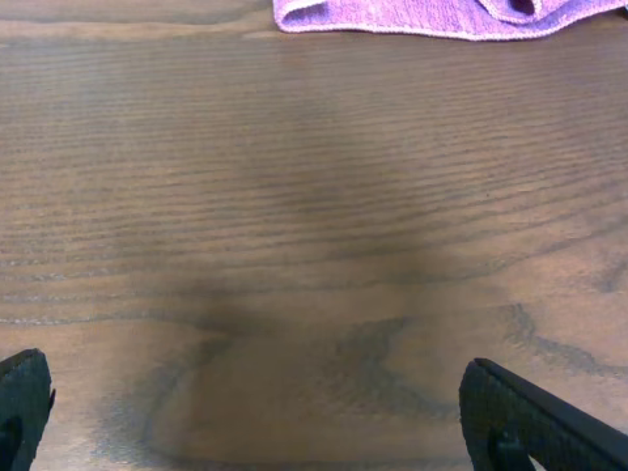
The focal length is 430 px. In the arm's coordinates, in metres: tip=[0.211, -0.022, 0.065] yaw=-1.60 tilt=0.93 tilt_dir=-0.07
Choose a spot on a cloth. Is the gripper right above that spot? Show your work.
Cloth: pixel (475, 20)
Spot straight below the gripper: (243, 421)
Gap right in the image ≈ 0.145 m
Gap up in the image ≈ 0.236 m
Image right, in the arm's axes = (cos(yaw), sin(yaw)) = (cos(-1.60), sin(-1.60)) = (-0.029, -1.000)
Image up, in the arm's axes = (-sin(yaw), cos(yaw)) = (1.000, -0.029)
Move = gap right · image right + gap up · image up = 0.145 · (-0.029, -1.000) + 0.236 · (1.000, -0.029) = (0.232, -0.152) m
New position = tip + move = (0.211, -0.022) + (0.232, -0.152) = (0.443, -0.174) m
Length of the move = √(0.232² + (-0.152)²) = 0.277 m
Lined up (within 0.02 m)? 0.277 ≥ 0.02, so no
